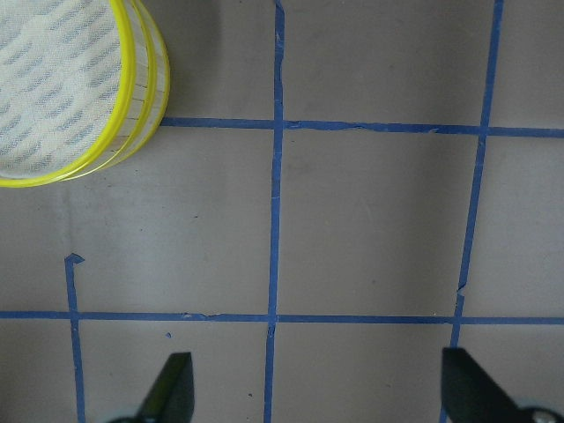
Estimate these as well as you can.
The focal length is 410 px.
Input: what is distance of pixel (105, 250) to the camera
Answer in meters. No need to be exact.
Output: 0.49
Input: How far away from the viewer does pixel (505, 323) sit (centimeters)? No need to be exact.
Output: 52
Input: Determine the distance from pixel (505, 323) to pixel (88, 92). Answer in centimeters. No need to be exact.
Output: 55
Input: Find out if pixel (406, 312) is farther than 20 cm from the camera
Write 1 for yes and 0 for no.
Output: 1
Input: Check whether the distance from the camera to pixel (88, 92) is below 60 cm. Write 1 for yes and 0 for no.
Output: 1
